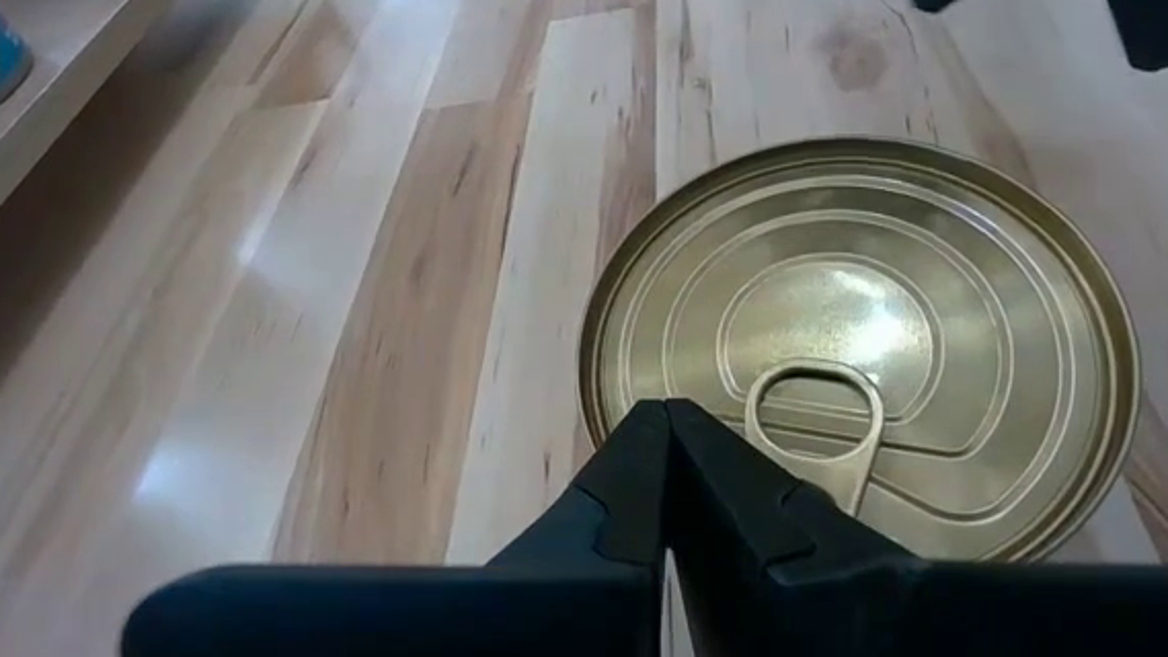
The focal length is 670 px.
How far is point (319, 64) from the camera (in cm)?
22.4
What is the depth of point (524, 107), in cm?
18.3
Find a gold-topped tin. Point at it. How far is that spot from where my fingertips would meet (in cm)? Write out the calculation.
Where the fingertips would meet: pixel (671, 435), depth ≈ 11.0 cm
Gold-topped tin: pixel (854, 267), depth ≈ 13.3 cm
Ahead = object depth − fingertip depth = 13.3 − 11.0 = 2.3 cm
Right of the fingertips ≈ 3.9 cm
Down from the fingertips ≈ -2.9 cm
Distance = √(ahead² + right² + down²) = √(2.3² + 3.9² + (-2.9)²) = 5.4 cm
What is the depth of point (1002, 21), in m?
0.168
